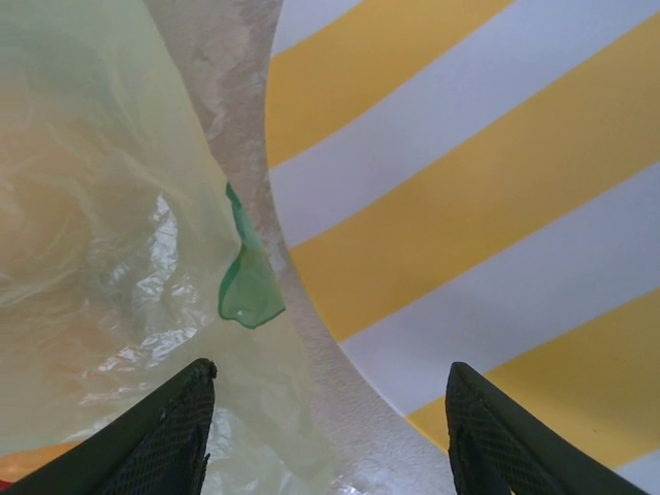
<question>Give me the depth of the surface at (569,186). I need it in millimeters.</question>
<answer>116 millimeters.</answer>
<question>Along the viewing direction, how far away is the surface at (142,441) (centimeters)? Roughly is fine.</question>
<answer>That's 6 centimeters.</answer>
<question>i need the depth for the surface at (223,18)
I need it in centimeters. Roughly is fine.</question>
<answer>The camera is 17 centimeters from the surface at (223,18).</answer>
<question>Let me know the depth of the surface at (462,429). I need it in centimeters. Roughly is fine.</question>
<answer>8 centimeters from the camera.</answer>
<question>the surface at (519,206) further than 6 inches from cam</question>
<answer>Nope</answer>
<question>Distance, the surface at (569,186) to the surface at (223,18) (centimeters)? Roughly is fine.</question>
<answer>About 15 centimeters, straight-line.</answer>
